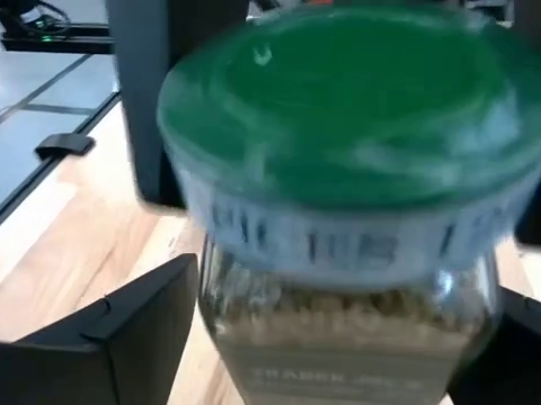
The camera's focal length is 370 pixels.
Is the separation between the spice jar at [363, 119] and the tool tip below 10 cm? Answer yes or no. Yes.
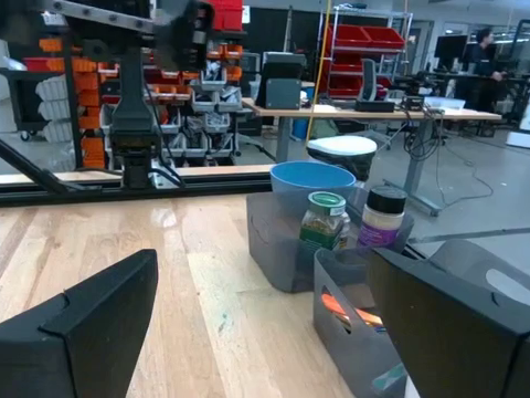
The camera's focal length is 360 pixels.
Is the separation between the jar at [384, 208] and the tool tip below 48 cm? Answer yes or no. Yes.
